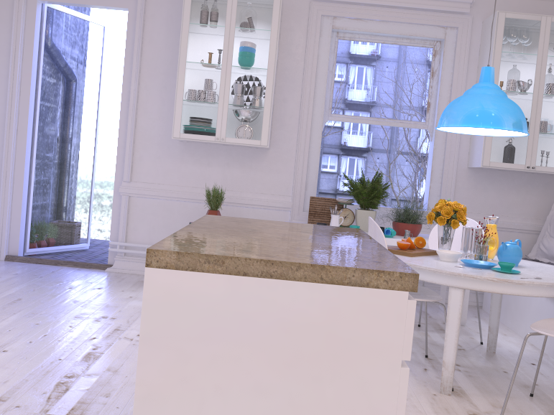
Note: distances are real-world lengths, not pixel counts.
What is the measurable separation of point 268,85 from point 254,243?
368 cm

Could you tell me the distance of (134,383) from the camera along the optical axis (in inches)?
118

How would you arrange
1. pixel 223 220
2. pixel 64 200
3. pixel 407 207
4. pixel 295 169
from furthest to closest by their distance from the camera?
1. pixel 64 200
2. pixel 295 169
3. pixel 407 207
4. pixel 223 220

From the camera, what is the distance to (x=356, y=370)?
1.54 m

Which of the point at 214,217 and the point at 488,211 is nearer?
the point at 214,217

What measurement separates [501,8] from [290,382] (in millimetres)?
5073

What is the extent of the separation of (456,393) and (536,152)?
9.17 feet

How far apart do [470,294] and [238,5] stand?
3.27 m

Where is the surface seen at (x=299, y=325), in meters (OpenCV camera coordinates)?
(0.06, 0.28, 1.53)

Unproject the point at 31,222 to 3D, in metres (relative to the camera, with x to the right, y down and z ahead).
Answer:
(-2.35, 0.15, 6.12)

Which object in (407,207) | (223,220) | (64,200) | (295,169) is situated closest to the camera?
(223,220)

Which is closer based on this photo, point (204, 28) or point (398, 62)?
point (204, 28)

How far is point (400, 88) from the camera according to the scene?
231 inches

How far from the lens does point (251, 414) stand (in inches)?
60.8

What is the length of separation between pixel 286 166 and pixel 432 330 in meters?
1.99

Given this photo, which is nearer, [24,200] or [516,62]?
[516,62]

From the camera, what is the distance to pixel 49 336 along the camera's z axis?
11.9 ft

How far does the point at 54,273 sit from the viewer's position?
5468 mm

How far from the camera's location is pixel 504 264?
3336mm

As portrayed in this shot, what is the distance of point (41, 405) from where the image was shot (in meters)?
2.65

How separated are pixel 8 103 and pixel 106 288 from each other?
2.04 metres

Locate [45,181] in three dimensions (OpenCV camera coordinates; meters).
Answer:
(-2.26, -0.26, 6.22)

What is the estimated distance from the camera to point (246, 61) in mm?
5324
